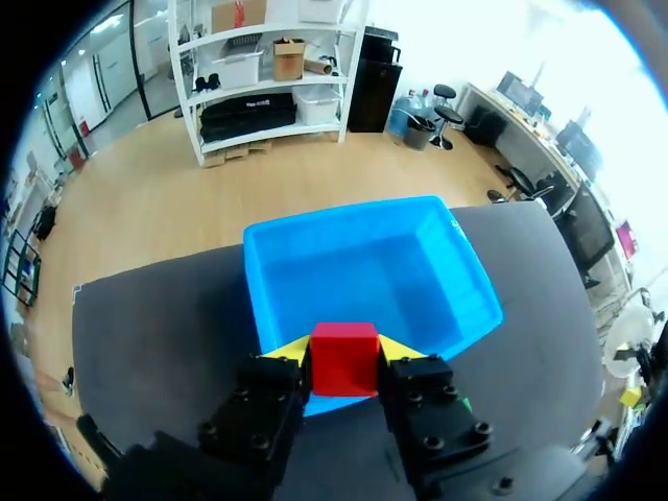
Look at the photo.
Q: How far is the red cube at (344, 368) away from the point at (421, 397)?
A: 4.2 cm
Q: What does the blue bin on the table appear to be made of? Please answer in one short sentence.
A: The blue bin appears to be made of plastic.
Q: Tell me how far into the scene the point at (357, 125) sits, measured from the camera.
A: 161.2 cm
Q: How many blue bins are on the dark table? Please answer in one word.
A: One
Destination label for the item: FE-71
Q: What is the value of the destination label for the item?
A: FE-71
Q: Tell me how far into the scene the point at (324, 188) sits, measured from the camera.
A: 129.3 cm
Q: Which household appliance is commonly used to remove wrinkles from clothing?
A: An iron
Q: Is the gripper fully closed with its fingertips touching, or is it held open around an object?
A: Held open around an object
